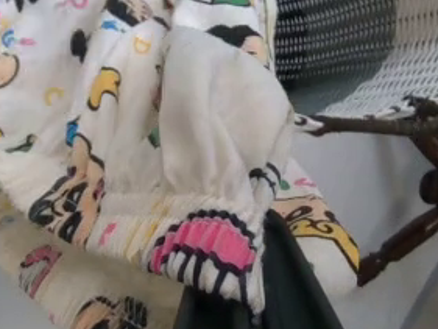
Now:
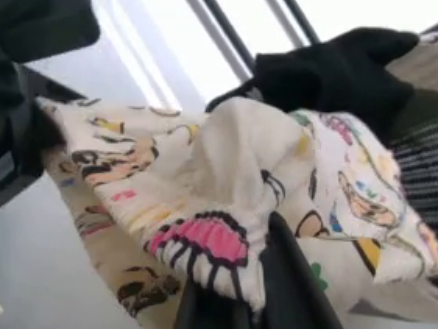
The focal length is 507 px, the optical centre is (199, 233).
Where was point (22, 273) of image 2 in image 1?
out of view
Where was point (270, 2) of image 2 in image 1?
out of view
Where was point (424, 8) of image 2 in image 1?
out of view
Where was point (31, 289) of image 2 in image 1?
out of view
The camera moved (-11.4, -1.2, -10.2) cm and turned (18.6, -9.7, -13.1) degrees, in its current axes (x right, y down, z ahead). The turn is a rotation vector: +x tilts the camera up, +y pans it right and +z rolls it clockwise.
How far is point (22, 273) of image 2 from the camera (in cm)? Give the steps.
In image 1: out of view, so can't triangulate
Estimated depth ≈ 83.6 cm
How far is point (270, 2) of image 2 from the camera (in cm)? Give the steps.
In image 1: out of view, so can't triangulate
Estimated depth ≈ 98.0 cm
